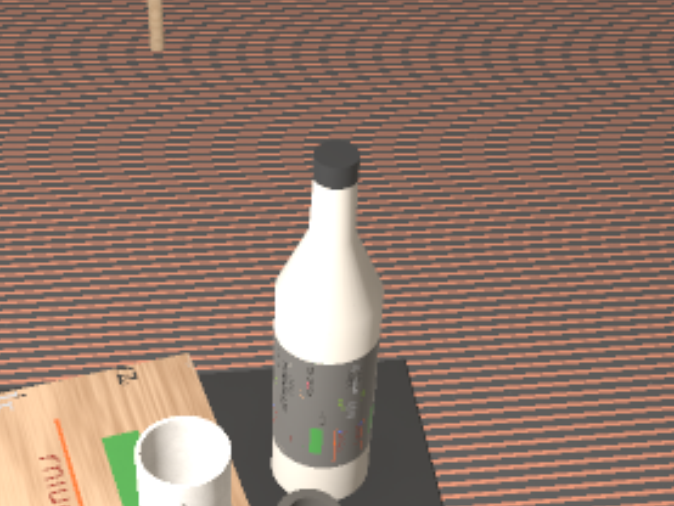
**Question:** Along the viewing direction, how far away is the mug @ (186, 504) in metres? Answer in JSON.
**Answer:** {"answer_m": 0.9}

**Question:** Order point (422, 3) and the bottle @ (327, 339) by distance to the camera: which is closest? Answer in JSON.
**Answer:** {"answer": "bottle @ (327, 339)"}

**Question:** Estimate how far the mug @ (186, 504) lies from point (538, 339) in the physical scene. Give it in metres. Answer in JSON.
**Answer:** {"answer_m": 1.3}

